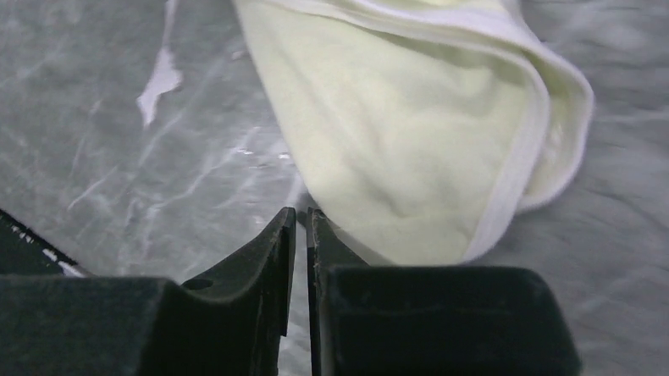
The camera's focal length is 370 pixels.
<question>In which direction and by how much should the end effector translate sideways to align with the cloth at 433,108?</question>
<answer>right by 46 millimetres</answer>
<question>Along the gripper's forward direction, how far do the fingertips have left to the cloth at 433,108?</question>
<answer>about 16 millimetres</answer>
